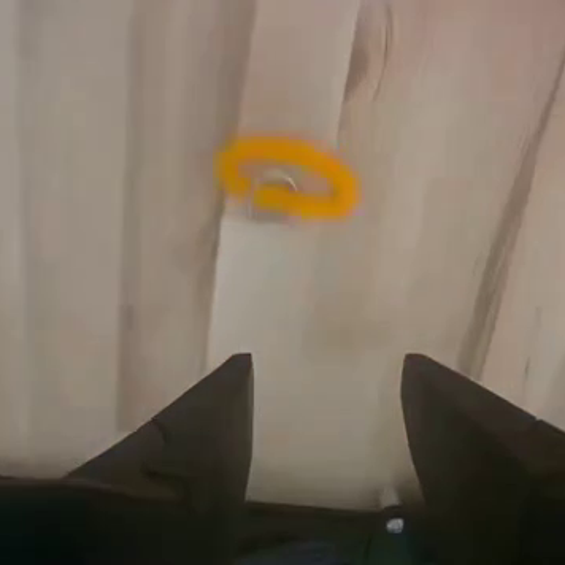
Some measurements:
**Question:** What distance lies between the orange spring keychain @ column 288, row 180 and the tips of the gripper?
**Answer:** 14.4 cm.

